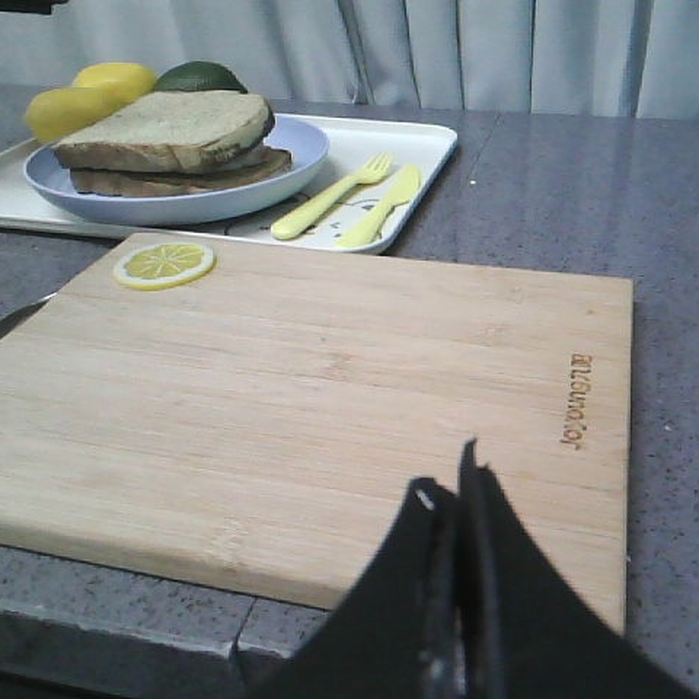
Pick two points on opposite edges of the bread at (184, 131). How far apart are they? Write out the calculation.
True size ≈ 14.8 cm
Endpoints: (77, 131), (268, 131)
Apparent size = 268 - 77 = 191 px
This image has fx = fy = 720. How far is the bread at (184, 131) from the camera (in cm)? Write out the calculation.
Depth = focal length × true size / apparent size = 720 × 14.8 / 191 = 55.8 cm
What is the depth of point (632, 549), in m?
0.283
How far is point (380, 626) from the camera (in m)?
0.073
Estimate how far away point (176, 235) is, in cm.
48.5
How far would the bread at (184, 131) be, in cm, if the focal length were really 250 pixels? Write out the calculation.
Depth = focal length × true size / apparent size = 250 × 14.8 / 191 = 19.4 cm
